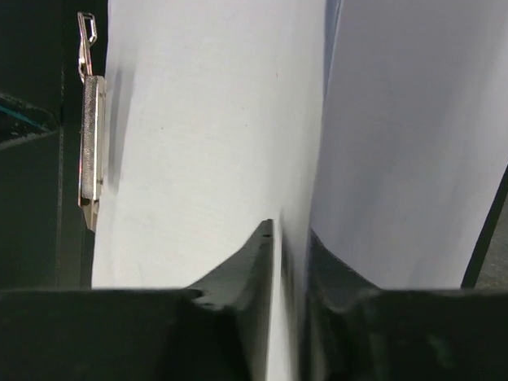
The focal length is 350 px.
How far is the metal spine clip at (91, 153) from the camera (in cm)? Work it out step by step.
Physical span ≈ 13.3 cm
Edge pixels: (91, 14), (92, 230)
Span in the image = √((92 − 91)² + (230 − 14)²) = 216 px
Distance from the camera = focal length × physical span ÷ span in the image = 350 × 13.3 ÷ 216 = 21.6 cm
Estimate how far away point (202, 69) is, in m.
0.18
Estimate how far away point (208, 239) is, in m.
0.20
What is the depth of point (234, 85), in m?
0.18
